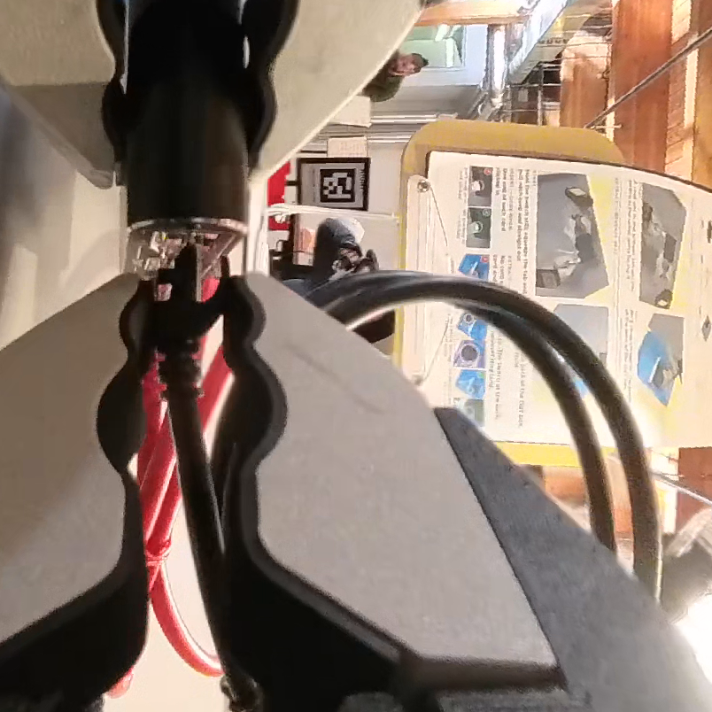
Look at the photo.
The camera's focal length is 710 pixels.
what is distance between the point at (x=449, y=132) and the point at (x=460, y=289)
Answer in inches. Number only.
25
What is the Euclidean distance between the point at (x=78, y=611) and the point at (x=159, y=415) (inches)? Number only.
4
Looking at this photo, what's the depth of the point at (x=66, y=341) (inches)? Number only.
4
